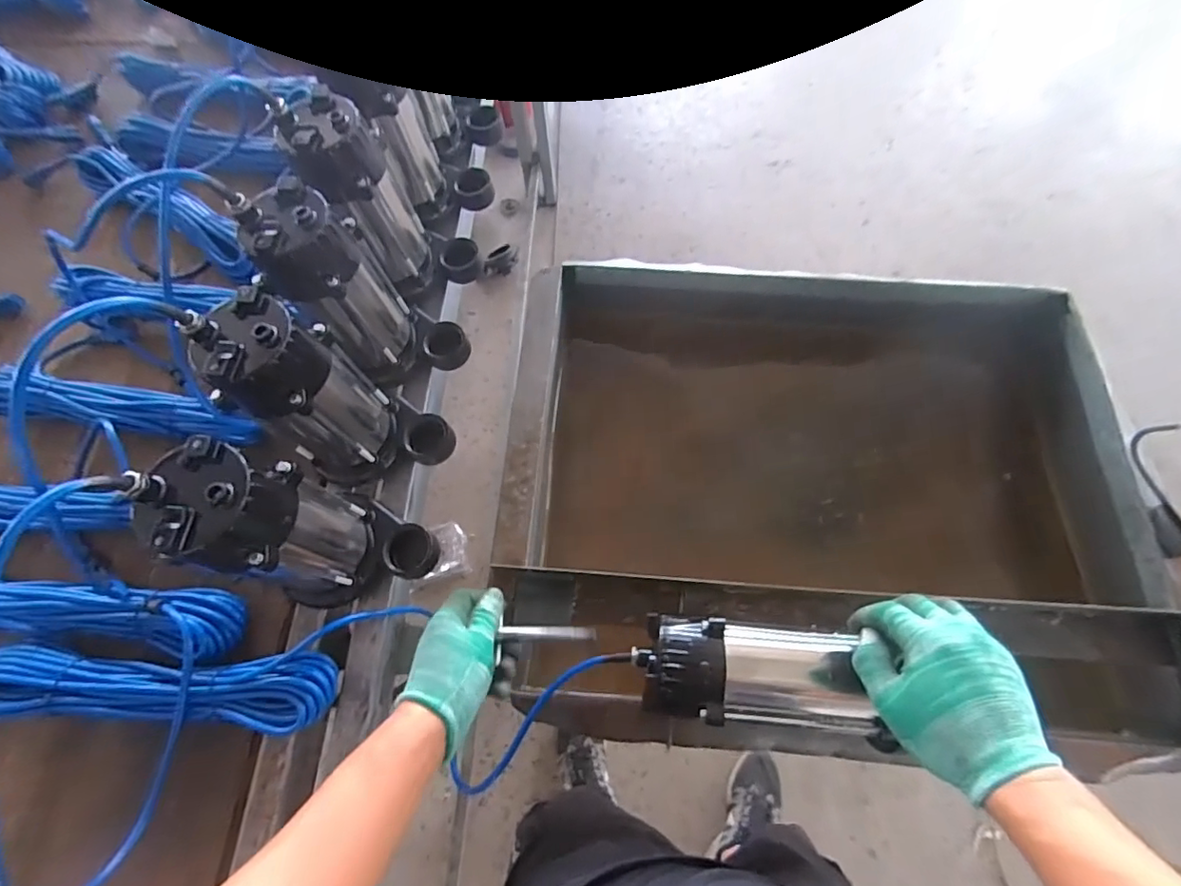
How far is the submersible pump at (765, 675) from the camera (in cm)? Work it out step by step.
Edges: (633, 651), (898, 749)
True span ≈ 25.7 cm
Span in pixels = √((898 - 633)² + (749 - 651)²) = 283 px
Focal length ≈ 530 px
Distance = focal length × true span / span in pixels = 530 × 25.7 / 283 = 48.1 cm
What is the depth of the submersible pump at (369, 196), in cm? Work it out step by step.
Edges: (268, 98), (432, 283)
True span ≈ 28.9 cm
Span in pixels = √((432 - 268)² + (283 - 98)²) = 247 px
Distance = focal length × true span / span in pixels = 530 × 28.9 / 247 = 62.0 cm
